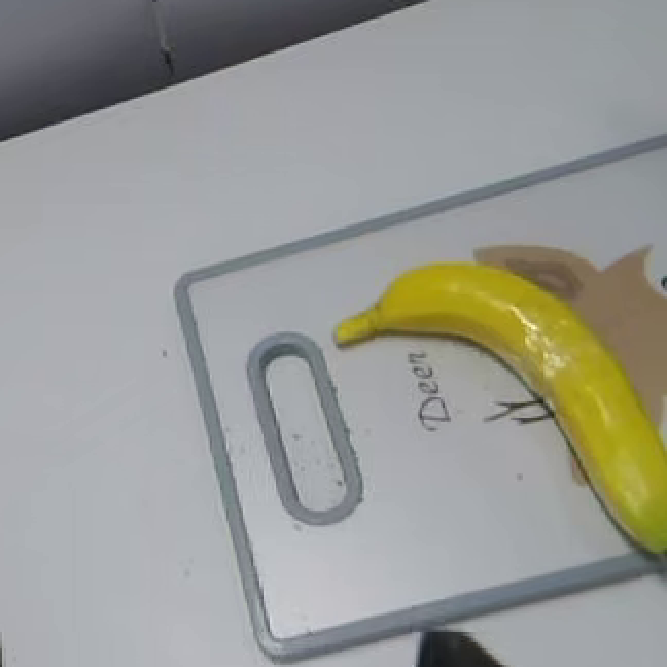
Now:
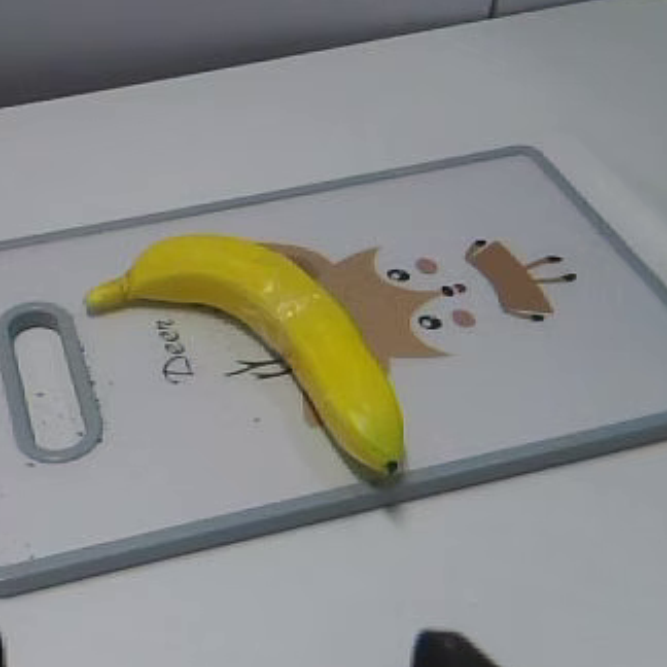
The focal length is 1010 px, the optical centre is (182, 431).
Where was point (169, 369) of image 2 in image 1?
[425, 413]
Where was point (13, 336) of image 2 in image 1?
[264, 369]
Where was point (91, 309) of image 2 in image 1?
[340, 343]
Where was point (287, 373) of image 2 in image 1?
[549, 417]
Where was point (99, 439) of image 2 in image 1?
[360, 498]
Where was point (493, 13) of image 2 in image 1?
out of view
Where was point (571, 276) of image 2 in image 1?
out of view
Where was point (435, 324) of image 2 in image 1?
out of view
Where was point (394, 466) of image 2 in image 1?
out of view
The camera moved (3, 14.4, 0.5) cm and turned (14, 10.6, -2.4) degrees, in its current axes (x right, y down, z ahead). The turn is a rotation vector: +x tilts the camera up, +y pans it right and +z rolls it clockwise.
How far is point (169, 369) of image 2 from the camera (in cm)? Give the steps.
In image 1: (425, 413)
Lens distortion: small
With the camera's turn undone = (425, 413) rotated by (-14, -10.6, 2.4) degrees = (232, 668)
Parallax in y = 668 - 369 = 299 px
Pixels from centre = 668 - 431 = 237 px
Depth = (focal length · move down - pixels from centre · move ahead) / parallax = (1010 · 14.4 - 237 · 0.5) / 299 = (14544 - 118.5) / 299 = 14425.5 / 299 = 48.2 cm
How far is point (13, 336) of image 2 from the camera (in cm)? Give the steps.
In image 1: (264, 369)
Lens distortion: small
With the camera's turn undone = (264, 369) rotated by (-14, -10.6, 2.4) degrees = (73, 618)
Parallax in y = 618 - 336 = 282 px
Pixels from centre = 618 - 431 = 187 px
Depth = (focal length · move down - pixels from centre · move ahead) / parallax = (1010 · 14.4 - 187 · 0.5) / 282 = (14544 - 93.5) / 282 = 14450.5 / 282 = 51.2 cm
